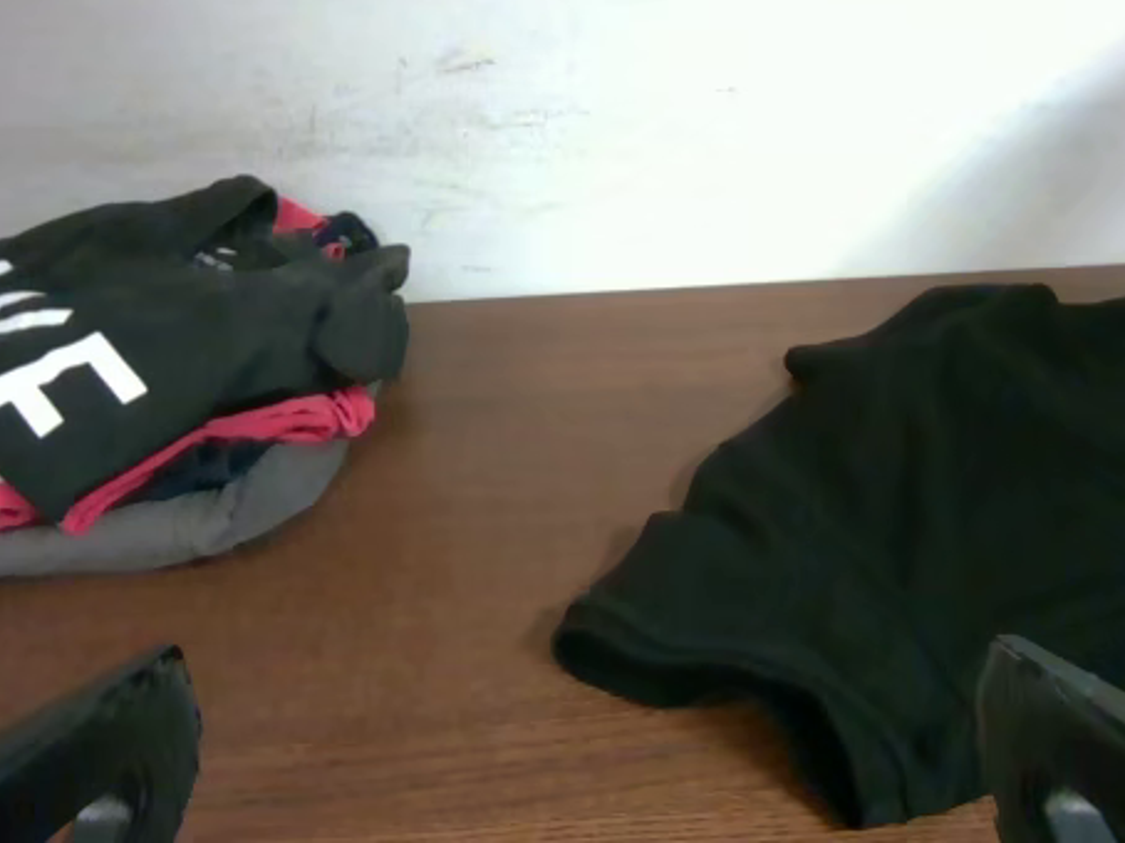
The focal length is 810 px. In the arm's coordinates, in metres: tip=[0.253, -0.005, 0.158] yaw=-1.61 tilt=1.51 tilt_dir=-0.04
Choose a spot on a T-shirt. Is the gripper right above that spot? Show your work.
T-shirt: at (1039, 499)
Going straight down, the gripper lands: below the image
Gap right in the image: about 0.206 m
Gap up in the image: about 0.239 m
Image right, in the arm's axes = (cos(yaw), sin(yaw)) = (cos(-1.61), sin(-1.61)) = (-0.039, -0.999)
Image up, in the arm's axes = (-sin(yaw), cos(yaw)) = (0.999, -0.039)
Move = gap right * image right + gap up * image up = 0.206 * (-0.039, -0.999) + 0.239 * (0.999, -0.039) = (0.231, -0.215) m
New position = tip + move = (0.253, -0.005) + (0.231, -0.215) = (0.484, -0.220) m
Length of the move = sqrt(0.231^2 + (-0.215)^2) = 0.316 m
Lined up (within 0.02 m)? 0.316 >= 0.02, so no
